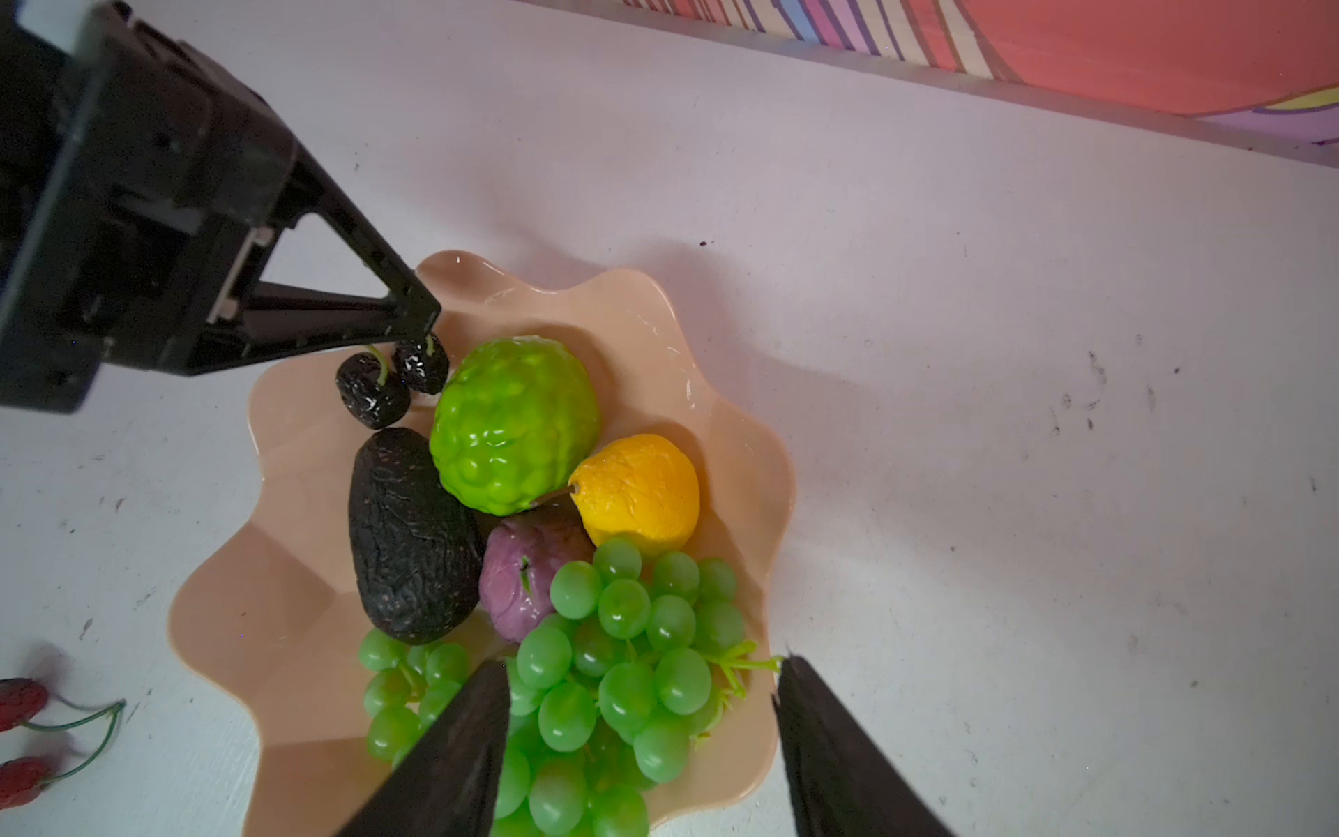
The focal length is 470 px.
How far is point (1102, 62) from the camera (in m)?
0.291
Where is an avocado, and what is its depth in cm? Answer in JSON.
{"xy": [415, 538], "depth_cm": 19.6}
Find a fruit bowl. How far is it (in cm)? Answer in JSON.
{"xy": [267, 623], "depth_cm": 20.5}
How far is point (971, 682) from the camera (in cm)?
21.5
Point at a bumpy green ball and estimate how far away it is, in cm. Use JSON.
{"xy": [518, 411], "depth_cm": 18.2}
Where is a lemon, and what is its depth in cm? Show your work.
Location: (634, 483)
Opposite edges: (580, 513), (697, 480)
Span in pixels = √((697 - 580)² + (513 - 480)²) = 122 px
True span ≈ 5.1 cm
Distance = focal length · true span / span in pixels = 470 · 5.1 / 122 = 19.6 cm
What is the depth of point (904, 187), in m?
0.284
